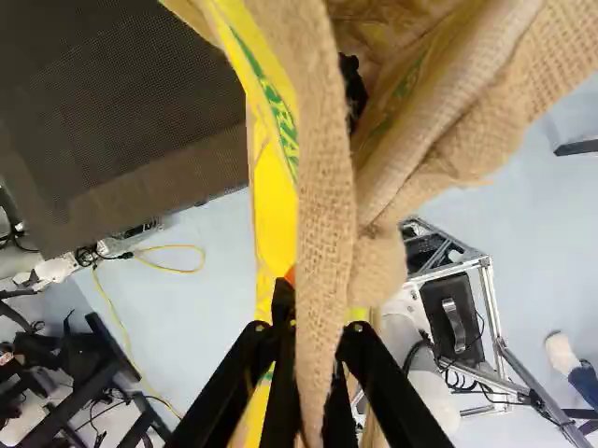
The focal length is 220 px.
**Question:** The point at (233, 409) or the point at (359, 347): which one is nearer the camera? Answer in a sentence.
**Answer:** When the point at (233, 409) and the point at (359, 347) are compared by distance to the camera, the closer is the point at (233, 409).

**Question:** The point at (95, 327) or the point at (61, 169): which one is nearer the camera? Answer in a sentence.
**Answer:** When the point at (95, 327) and the point at (61, 169) are compared by distance to the camera, the closer is the point at (61, 169).

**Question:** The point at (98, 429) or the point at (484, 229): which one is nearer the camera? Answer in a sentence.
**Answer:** When the point at (98, 429) and the point at (484, 229) are compared by distance to the camera, the closer is the point at (484, 229).

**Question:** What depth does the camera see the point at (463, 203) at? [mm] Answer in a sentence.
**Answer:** From the viewpoint of this photo, the point at (463, 203) is 1039 millimeters away.

